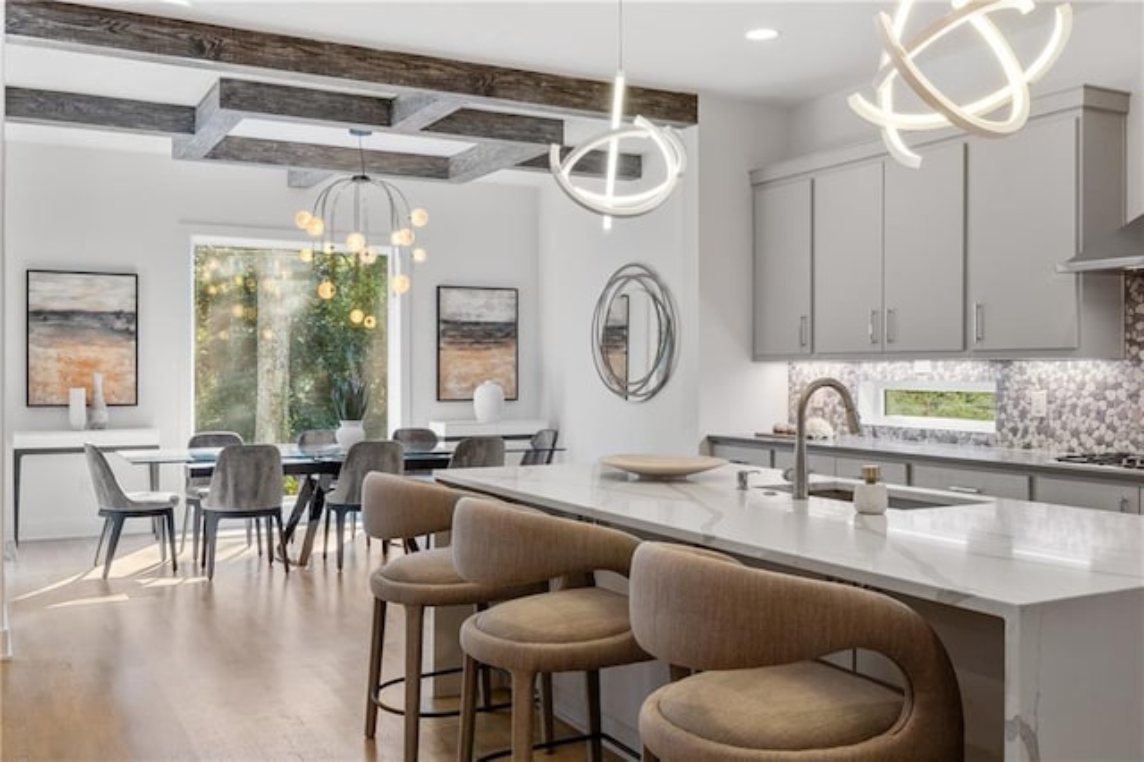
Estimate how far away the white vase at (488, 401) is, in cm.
878.1
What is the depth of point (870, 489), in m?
2.676
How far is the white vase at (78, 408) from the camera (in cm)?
769.1
